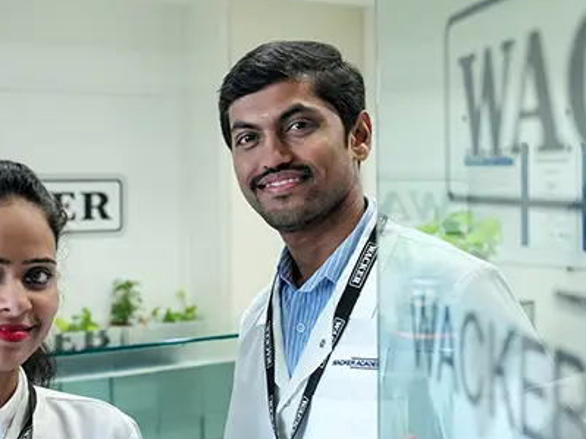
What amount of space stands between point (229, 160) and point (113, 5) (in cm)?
106

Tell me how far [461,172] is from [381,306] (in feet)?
0.90

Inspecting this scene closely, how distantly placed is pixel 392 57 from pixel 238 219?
3.80 meters

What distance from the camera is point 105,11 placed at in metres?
5.08

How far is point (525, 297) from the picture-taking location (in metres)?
1.02

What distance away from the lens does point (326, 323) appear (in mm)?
1758

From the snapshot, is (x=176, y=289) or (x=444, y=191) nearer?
(x=444, y=191)

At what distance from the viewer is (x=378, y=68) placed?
125 centimetres

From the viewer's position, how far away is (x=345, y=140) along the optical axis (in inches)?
71.5

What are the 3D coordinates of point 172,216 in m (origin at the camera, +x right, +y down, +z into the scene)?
(-0.68, -0.02, 5.34)

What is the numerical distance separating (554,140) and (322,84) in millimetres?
876

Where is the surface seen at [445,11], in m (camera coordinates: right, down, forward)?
(0.18, -0.25, 1.12)

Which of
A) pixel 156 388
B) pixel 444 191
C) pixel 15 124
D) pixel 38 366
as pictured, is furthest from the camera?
pixel 15 124

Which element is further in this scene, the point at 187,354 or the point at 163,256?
the point at 163,256

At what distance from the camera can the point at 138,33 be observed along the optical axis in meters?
5.21

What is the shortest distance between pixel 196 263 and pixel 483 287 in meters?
4.25

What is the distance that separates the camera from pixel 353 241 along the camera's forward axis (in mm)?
1816

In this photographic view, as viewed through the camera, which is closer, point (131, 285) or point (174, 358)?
point (174, 358)

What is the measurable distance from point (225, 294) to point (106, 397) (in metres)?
2.35

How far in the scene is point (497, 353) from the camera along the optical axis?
1085 mm

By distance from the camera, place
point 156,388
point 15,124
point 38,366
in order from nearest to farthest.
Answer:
point 38,366 → point 156,388 → point 15,124

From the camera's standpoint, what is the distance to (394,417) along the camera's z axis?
4.09 ft

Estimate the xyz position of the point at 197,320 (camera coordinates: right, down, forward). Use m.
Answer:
(-0.51, 0.54, 5.08)
